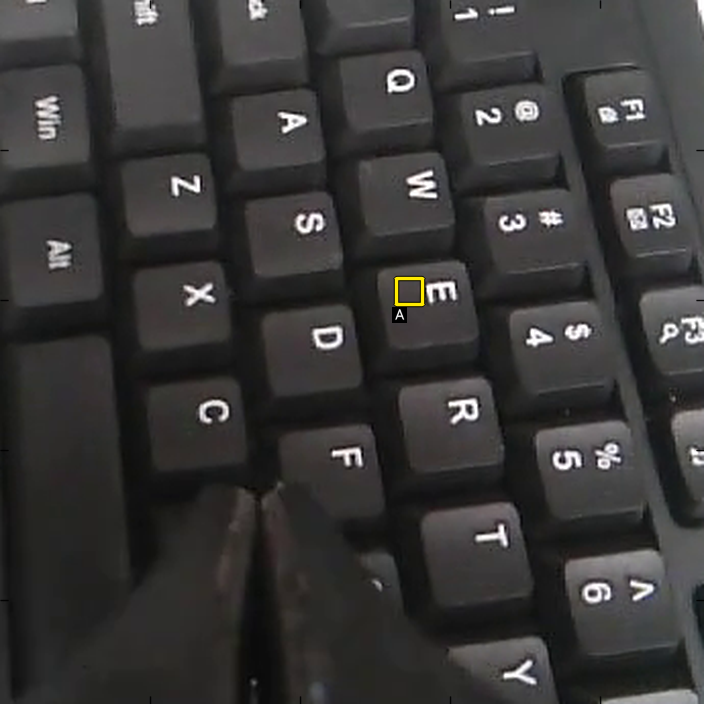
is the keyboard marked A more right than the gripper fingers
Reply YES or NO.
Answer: YES.
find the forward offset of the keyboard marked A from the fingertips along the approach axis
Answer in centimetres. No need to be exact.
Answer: Approximately 5 cm.
